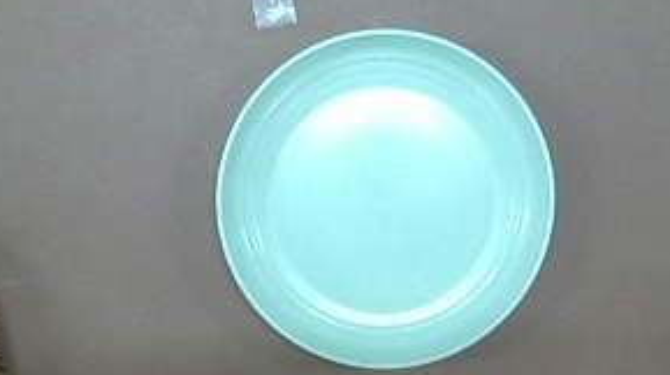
the small white scrap at (274, 5)–the mint-green plate at (388, 179) distance: 0.123 meters
true width of the mint-green plate at (388, 179): 0.197 meters
depth at the mint-green plate at (388, 179): 0.542 meters
the small white scrap at (274, 5) depth estimate: 0.532 meters
